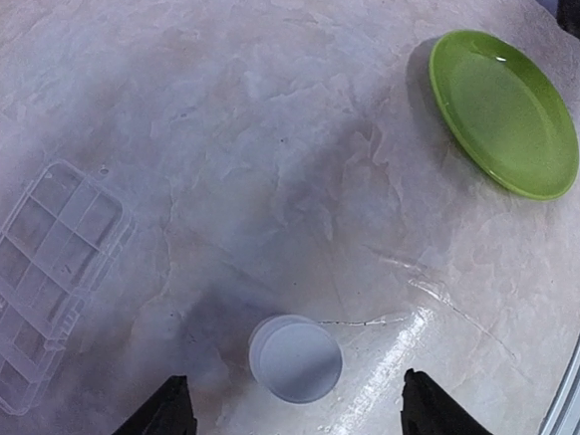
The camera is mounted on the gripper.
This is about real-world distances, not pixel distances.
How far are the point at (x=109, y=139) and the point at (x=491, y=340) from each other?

The distance from the point at (x=109, y=139) to the point at (x=491, y=340) is 258 millimetres.

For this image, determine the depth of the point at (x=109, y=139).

The depth of the point at (x=109, y=139) is 184 millimetres.

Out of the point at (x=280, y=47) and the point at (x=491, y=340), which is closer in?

Out of the point at (x=280, y=47) and the point at (x=491, y=340), closest to the camera is the point at (x=491, y=340).

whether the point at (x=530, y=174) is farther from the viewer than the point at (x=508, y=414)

yes

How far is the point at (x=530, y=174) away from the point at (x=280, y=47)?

The straight-line distance between the point at (x=530, y=174) and the point at (x=280, y=47) is 199 millimetres.

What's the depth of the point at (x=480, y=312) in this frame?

The point at (x=480, y=312) is at a depth of 186 millimetres.

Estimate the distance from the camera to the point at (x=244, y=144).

The distance between the camera and the point at (x=244, y=144) comes out to 195 millimetres.

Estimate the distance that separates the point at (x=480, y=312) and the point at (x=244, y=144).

The vector from the point at (x=480, y=312) to the point at (x=244, y=144) has a length of 172 millimetres.

